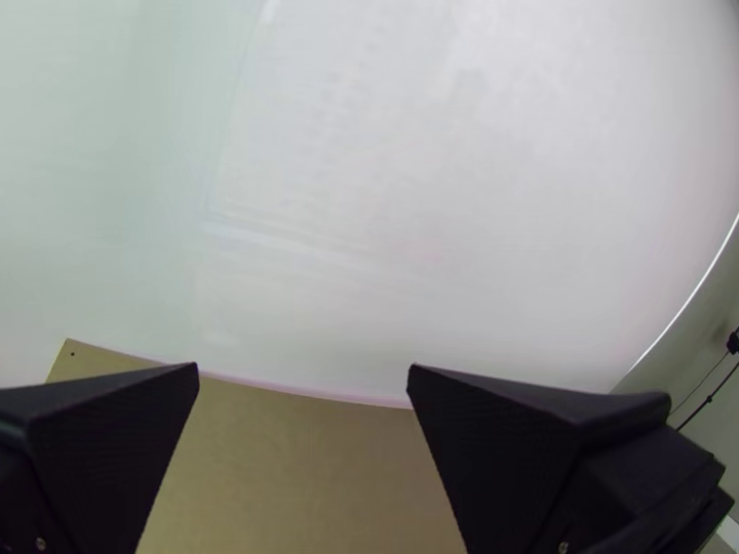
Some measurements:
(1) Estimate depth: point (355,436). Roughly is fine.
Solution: 21 inches
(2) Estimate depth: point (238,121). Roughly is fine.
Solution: 12 inches
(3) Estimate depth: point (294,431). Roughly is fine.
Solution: 20 inches
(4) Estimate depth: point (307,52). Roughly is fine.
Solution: 11 inches
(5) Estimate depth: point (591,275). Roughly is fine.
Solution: 22 inches
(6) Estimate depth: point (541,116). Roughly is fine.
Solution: 14 inches
